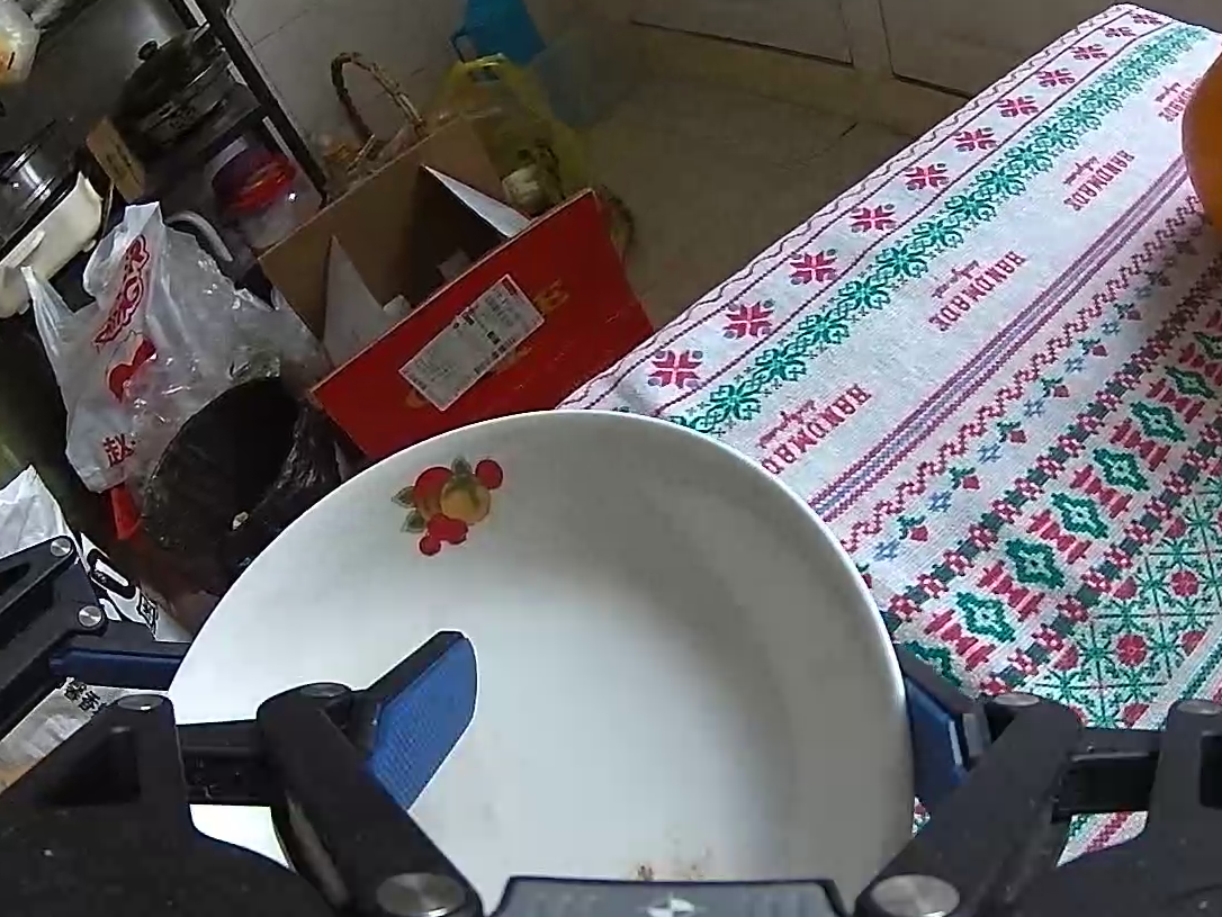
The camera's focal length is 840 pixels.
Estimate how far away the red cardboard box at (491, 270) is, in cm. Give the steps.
Actual size ≈ 29.8 cm
Edge pixels: (314, 393), (596, 198)
Size in the image = √((596 − 314)² + (393 − 198)²) = 343 px
Distance = focal length × actual size / size in the image = 840 × 29.8 / 343 = 73.0 cm
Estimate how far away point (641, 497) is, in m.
0.167
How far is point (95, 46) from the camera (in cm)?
108.7
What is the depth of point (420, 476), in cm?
18.1
